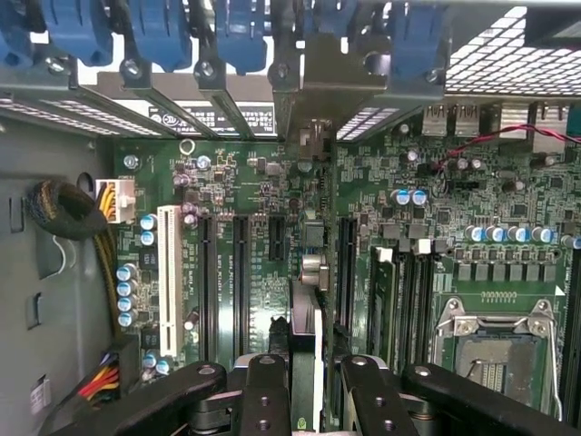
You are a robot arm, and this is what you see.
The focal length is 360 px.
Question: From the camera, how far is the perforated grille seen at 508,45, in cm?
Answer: 11.1 cm.

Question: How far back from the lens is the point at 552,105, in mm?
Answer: 175 mm.

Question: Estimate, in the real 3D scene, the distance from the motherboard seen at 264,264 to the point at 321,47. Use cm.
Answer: 14.2 cm.

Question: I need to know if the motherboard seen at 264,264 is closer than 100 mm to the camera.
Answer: No.

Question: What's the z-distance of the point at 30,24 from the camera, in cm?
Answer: 8.8 cm.

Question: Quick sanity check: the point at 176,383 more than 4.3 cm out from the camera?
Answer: Yes.

